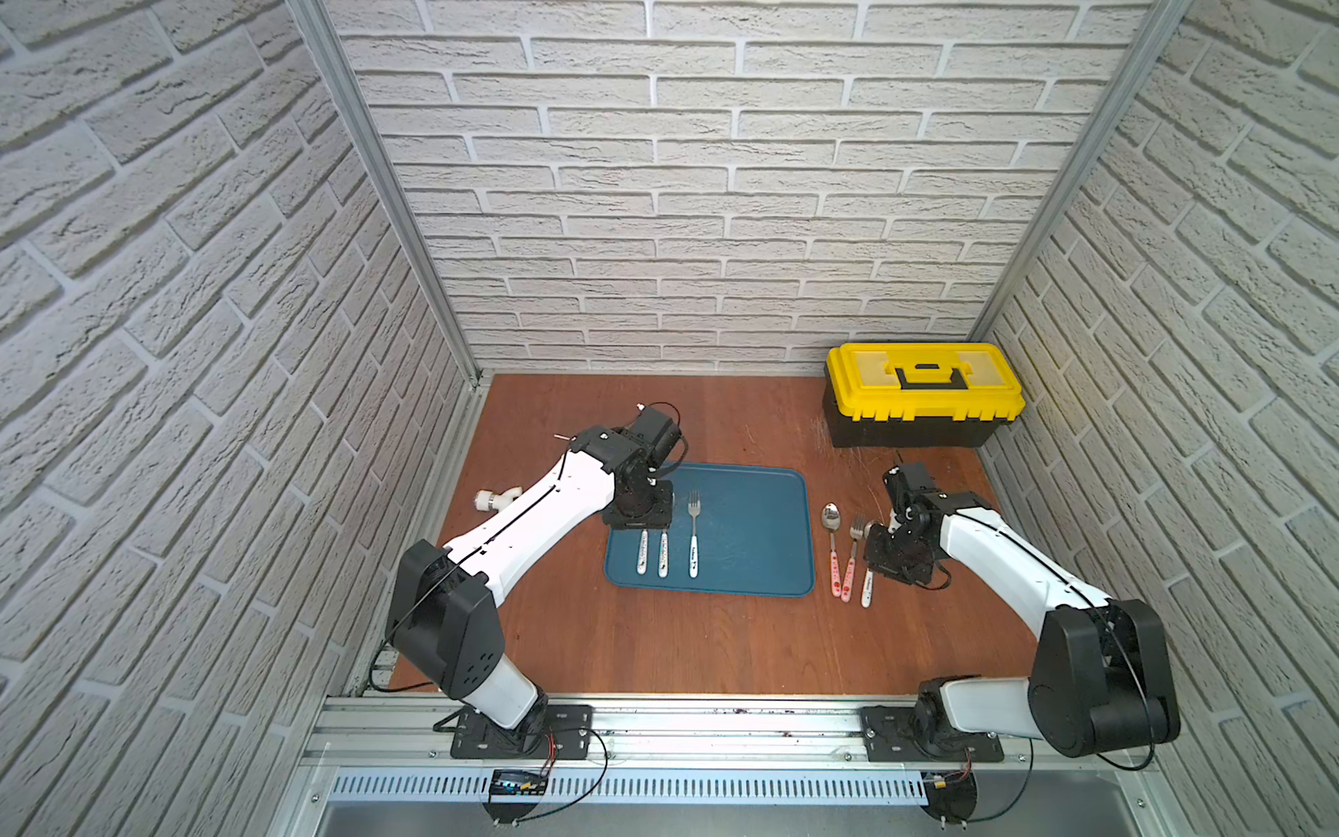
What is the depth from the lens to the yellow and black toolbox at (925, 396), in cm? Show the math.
Physical span ≈ 23.5 cm
Opposite edges: (925, 343), (925, 448)
Apparent span = 448 - 343 = 105 px
Focal length ≈ 510 px
Depth = focal length * physical span / apparent span = 510 * 23.5 / 105 = 114.1 cm
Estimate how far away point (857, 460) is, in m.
1.078
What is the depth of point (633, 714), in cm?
78.3
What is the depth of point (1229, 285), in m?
0.625
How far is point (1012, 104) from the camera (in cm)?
80.9
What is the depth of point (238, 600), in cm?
61.9
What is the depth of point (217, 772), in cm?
59.9
